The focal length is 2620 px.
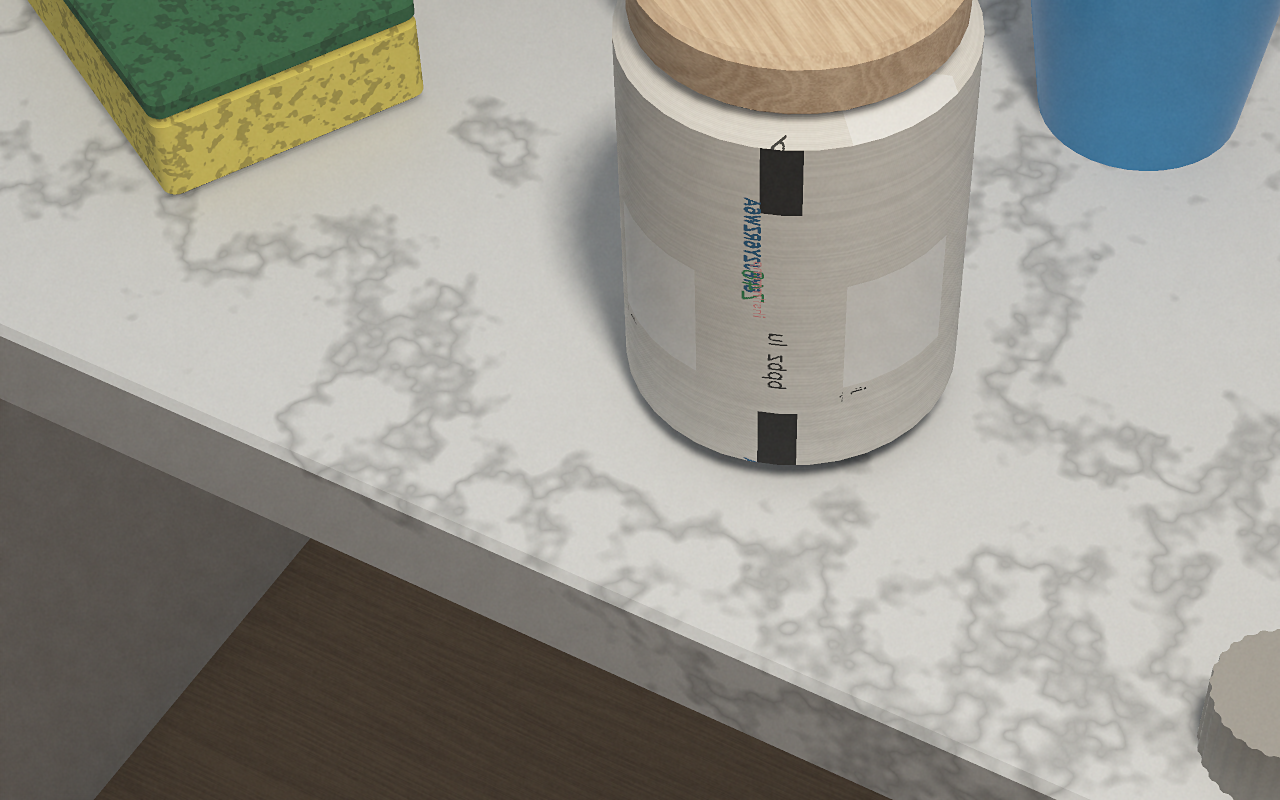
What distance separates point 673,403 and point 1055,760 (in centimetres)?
11.7

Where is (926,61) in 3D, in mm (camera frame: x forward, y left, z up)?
(512, -56, 66)

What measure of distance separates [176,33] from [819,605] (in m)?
0.221

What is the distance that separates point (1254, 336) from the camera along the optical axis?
24.16 inches

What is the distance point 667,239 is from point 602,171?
114 millimetres

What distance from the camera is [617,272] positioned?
0.634 meters

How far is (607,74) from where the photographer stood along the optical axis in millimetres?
682

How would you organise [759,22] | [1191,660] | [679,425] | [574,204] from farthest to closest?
[574,204] → [679,425] → [1191,660] → [759,22]

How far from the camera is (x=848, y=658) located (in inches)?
21.84

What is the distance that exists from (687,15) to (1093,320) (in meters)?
0.156

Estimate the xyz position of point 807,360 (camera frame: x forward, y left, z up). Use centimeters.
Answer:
(55.8, -3.6, 0.8)

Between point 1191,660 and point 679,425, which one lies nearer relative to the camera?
point 1191,660

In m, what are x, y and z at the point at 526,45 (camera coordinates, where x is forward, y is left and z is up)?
(0.691, 0.030, 0.094)

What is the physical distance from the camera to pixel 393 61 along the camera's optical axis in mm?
663

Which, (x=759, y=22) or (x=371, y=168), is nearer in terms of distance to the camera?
(x=759, y=22)

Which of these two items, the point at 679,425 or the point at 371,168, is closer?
the point at 679,425

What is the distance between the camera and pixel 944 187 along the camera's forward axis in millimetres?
540

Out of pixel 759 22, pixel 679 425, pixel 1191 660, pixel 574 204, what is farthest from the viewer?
pixel 574 204

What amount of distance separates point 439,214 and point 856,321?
0.457ft

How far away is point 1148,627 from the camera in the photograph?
0.558 meters

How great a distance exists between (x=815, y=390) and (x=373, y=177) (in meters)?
0.151

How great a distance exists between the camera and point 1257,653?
52.9 centimetres

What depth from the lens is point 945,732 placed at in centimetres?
54.1
